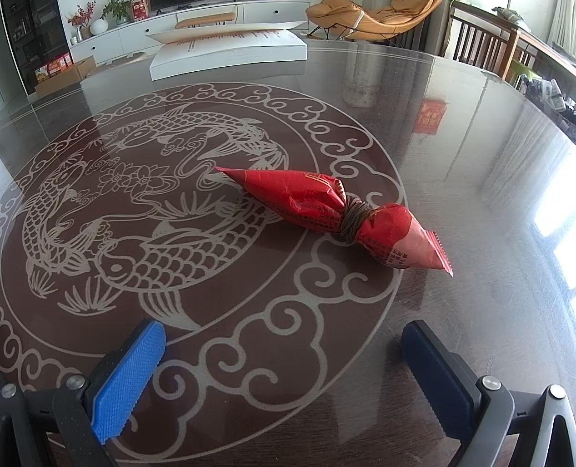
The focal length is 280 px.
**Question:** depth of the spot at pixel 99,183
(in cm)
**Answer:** The depth is 17.5 centimetres.

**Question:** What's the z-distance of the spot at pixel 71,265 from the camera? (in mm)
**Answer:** Close to 131 millimetres.

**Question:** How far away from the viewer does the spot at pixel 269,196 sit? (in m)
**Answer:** Roughly 0.135 metres from the viewpoint.

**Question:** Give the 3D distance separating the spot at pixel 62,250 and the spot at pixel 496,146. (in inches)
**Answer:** About 15.4 inches.

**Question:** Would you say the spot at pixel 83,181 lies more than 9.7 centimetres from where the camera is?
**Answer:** Yep.

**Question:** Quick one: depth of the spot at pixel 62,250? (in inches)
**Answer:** Estimated at 5.4 inches.

